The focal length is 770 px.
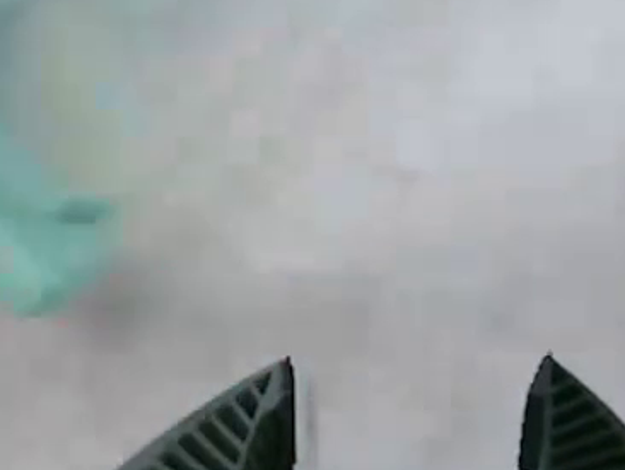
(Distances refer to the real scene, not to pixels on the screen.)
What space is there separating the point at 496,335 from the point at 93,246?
89mm

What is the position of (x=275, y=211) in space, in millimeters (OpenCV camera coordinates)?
(-8, -5, 160)

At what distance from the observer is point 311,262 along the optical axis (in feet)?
0.540

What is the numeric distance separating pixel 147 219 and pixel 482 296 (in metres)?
0.073

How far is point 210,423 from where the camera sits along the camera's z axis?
112 mm

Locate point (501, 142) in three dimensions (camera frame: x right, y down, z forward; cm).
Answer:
(3.8, -1.8, 15.2)

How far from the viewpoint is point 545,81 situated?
0.147m

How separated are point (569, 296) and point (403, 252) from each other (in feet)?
0.123

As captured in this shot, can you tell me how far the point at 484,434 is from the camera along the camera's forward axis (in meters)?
0.180

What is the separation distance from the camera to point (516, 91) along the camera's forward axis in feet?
0.486

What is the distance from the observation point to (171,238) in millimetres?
164

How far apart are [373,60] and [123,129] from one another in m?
0.051

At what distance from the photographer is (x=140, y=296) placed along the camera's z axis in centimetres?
17.0

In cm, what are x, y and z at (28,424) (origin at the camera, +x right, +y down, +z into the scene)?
(-6.8, 4.5, 18.7)

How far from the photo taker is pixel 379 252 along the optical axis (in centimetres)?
16.3

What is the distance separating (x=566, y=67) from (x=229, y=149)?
67mm

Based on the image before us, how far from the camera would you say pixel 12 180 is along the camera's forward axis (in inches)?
6.10

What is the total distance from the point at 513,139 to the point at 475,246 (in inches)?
0.94
